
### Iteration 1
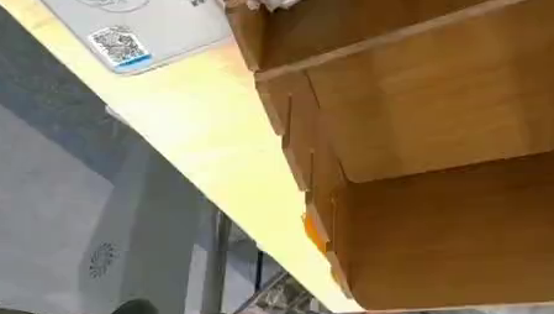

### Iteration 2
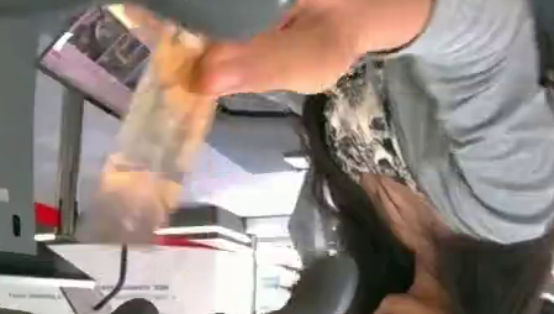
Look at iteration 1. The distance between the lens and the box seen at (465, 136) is 23.0 centimeters.
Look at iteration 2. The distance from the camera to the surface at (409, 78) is 61.7 centimeters.
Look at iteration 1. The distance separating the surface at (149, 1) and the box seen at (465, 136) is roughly 14.4 centimeters.
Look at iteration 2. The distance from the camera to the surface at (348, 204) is 84.4 centimeters.
